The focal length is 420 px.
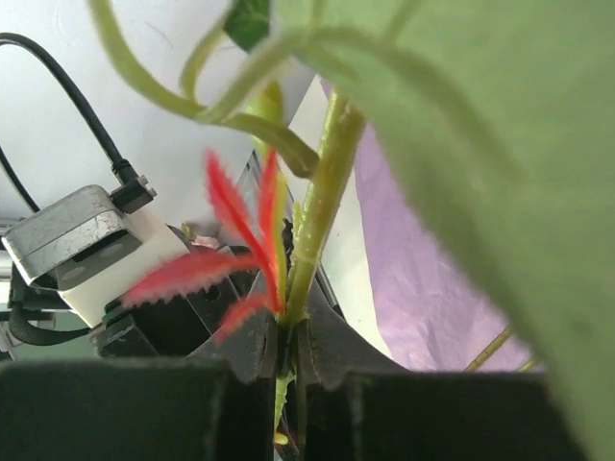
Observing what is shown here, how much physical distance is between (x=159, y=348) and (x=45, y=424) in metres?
0.190

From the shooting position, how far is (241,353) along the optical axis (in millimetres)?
77

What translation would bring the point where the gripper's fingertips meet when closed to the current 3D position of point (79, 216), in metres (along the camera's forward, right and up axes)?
(0.019, -0.089, 0.023)

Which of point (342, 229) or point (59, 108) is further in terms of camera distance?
point (59, 108)

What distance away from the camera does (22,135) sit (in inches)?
23.77

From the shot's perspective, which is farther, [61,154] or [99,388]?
[61,154]

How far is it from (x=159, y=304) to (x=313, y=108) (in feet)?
1.535

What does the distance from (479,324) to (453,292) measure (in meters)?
0.033

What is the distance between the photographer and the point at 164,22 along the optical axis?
555 millimetres

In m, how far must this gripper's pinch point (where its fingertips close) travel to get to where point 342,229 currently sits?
0.376

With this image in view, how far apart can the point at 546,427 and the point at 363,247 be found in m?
0.452

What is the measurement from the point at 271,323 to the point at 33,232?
0.130 metres

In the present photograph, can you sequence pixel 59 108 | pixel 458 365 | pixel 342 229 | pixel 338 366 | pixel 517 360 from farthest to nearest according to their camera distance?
pixel 59 108 → pixel 342 229 → pixel 458 365 → pixel 517 360 → pixel 338 366

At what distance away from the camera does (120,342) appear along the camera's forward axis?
0.627 feet

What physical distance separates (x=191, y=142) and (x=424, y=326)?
0.512 metres

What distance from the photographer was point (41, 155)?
63.7cm

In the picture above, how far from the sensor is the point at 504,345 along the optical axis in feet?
1.081

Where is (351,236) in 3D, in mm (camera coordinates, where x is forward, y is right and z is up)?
(504, 52, -8)

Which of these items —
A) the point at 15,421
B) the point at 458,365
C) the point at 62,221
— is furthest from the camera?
the point at 458,365

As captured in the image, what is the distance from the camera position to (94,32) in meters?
0.536

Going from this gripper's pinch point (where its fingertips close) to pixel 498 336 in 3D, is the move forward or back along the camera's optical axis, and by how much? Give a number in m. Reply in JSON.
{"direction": "forward", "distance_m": 0.186}

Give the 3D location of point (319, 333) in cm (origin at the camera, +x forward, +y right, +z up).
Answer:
(8.9, 0.2, -2.2)

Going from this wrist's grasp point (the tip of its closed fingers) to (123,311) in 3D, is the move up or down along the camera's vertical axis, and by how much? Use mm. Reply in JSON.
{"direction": "down", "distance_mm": 22}

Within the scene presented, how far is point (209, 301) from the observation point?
20.2 centimetres

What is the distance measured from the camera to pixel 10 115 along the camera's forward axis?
1.892ft

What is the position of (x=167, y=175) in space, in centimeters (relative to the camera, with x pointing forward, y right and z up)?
(74.6, -25.5, 10.1)
